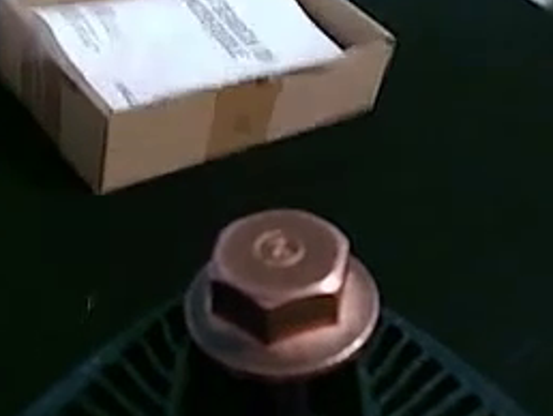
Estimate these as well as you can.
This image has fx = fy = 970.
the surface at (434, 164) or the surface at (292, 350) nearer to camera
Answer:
The surface at (292, 350)
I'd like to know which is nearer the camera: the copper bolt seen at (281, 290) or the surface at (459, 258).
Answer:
The copper bolt seen at (281, 290)
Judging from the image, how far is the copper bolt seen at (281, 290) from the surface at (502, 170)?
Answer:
47.7 centimeters
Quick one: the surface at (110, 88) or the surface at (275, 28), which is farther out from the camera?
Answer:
The surface at (275, 28)
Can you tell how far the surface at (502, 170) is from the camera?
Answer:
56.7 centimeters
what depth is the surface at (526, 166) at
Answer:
57.5 centimeters
